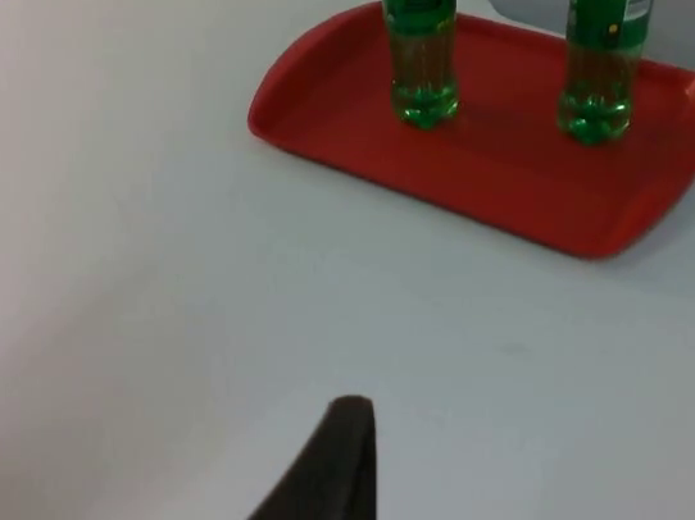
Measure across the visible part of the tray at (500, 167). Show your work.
True span ≈ 37.9 cm
Opposite edges: (271, 69), (692, 179)
Span in pixels = √((692 − 271)² + (179 − 69)²) = 435 px
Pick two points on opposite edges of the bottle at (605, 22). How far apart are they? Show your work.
True span ≈ 5.9 cm
Opposite edges: (568, 18), (648, 28)
Span in pixels = √((648 − 568)² + (28 − 18)²) = 81 px
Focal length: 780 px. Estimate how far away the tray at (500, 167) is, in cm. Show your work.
Depth = focal length × true span ÷ span in pixels = 780 × 37.9 ÷ 435 = 68.0 cm
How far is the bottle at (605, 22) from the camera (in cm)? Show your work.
Depth = focal length × true span ÷ span in pixels = 780 × 5.9 ÷ 81 = 56.8 cm
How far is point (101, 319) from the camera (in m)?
0.556
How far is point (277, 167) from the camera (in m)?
0.664
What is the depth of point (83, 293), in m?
0.574
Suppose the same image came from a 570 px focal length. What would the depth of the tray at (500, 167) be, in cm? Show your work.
Depth = focal length × true span ÷ span in pixels = 570 × 37.9 ÷ 435 = 49.7 cm
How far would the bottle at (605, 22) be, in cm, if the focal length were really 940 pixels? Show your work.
Depth = focal length × true span ÷ span in pixels = 940 × 5.9 ÷ 81 = 68.5 cm
